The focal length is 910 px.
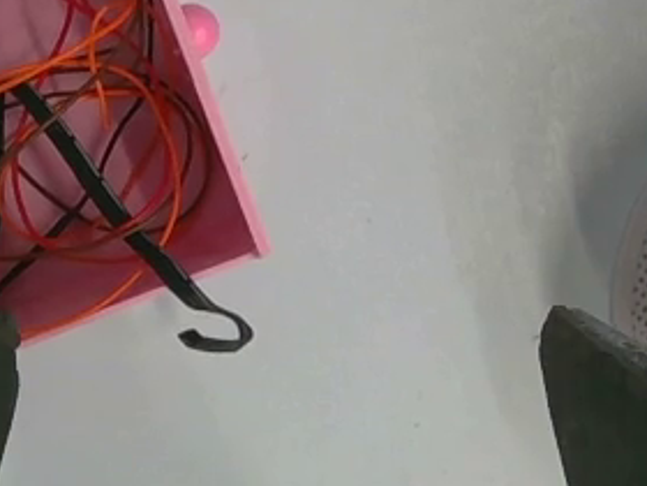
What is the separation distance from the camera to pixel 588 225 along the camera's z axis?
15.07 inches

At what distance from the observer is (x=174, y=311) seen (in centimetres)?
36.1

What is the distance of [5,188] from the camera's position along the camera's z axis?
33.6 cm

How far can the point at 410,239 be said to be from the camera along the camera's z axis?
0.37 meters

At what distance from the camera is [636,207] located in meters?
0.38

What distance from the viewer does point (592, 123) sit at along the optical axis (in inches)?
14.76

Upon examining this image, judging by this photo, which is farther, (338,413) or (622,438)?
(338,413)

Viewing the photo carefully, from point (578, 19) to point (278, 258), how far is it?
15.5cm

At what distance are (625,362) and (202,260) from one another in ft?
0.64

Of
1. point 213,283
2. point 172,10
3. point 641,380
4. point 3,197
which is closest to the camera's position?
point 641,380

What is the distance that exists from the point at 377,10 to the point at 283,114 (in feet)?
0.18

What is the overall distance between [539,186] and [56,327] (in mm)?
204

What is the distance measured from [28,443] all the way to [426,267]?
0.580 ft

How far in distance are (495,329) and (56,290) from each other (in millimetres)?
181

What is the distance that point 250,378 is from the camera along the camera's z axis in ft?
1.22

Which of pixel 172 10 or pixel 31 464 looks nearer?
pixel 172 10

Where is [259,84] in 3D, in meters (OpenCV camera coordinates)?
(-0.025, -0.063, 0.351)

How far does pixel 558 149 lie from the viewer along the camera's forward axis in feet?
1.23

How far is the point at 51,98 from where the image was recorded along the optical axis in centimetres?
33.1

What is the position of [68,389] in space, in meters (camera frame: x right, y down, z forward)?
(-0.103, 0.058, 0.360)

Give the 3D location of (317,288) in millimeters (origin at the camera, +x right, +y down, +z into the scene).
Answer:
(-3, 18, 369)

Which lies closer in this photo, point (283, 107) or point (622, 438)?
point (622, 438)

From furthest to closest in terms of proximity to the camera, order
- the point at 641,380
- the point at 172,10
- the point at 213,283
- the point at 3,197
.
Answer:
the point at 213,283 > the point at 3,197 > the point at 172,10 > the point at 641,380
